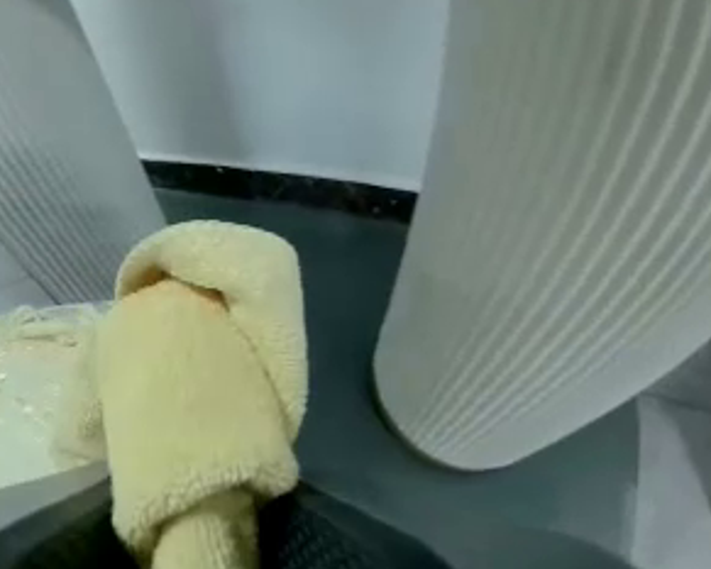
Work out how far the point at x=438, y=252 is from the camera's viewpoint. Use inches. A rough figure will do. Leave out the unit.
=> 13
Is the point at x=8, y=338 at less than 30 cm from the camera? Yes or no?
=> Yes
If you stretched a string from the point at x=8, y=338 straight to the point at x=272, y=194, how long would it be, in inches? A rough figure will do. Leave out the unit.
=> 28
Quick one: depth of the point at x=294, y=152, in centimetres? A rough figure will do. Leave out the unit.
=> 72
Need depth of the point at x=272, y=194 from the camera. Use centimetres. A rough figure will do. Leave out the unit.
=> 81
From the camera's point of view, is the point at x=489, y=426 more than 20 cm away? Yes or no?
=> Yes
